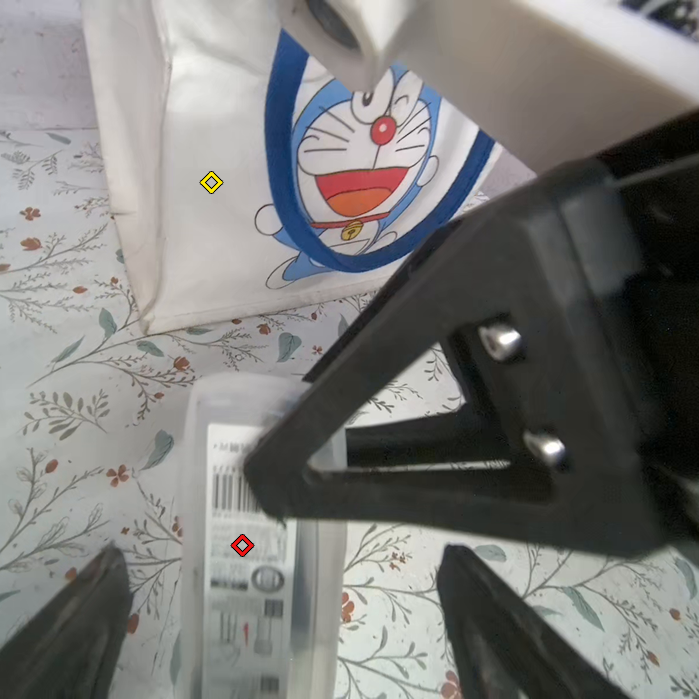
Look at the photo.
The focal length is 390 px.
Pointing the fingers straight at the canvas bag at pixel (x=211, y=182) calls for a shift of 51 mm left and 63 mm up.
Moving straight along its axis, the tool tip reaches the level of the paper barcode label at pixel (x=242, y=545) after 9 mm.
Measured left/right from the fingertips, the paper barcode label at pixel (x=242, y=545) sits 14 mm left.
